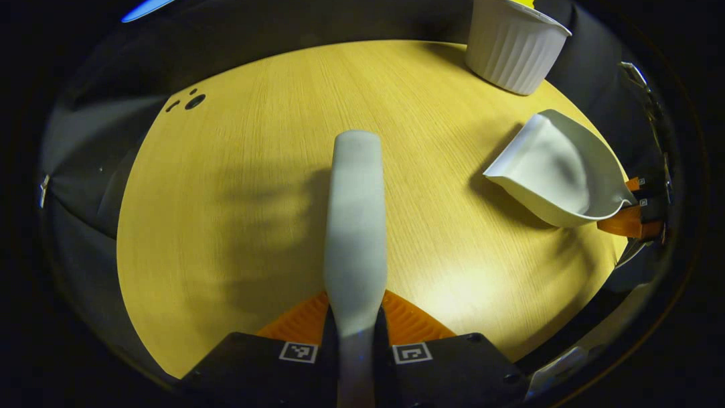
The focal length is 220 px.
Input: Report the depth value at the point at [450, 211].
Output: 0.175 m
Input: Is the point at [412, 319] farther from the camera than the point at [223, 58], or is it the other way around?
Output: The point at [223, 58]
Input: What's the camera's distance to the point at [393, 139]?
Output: 0.207 m
